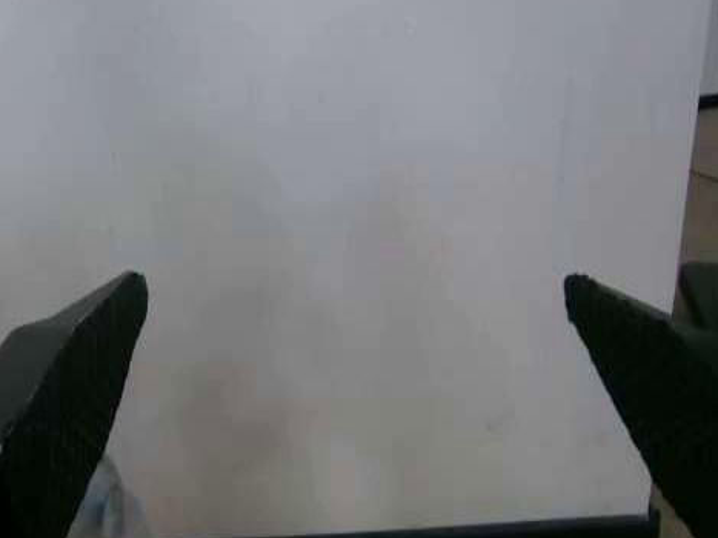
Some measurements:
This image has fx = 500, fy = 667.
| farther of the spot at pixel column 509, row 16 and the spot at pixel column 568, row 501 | spot at pixel column 568, row 501 |
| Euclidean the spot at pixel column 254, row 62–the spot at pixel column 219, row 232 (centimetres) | 13.6 |
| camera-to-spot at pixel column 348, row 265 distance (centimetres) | 53.0 |
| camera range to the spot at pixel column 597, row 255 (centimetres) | 53.9 |
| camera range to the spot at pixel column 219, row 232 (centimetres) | 51.4 |
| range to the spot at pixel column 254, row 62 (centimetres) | 47.2 |
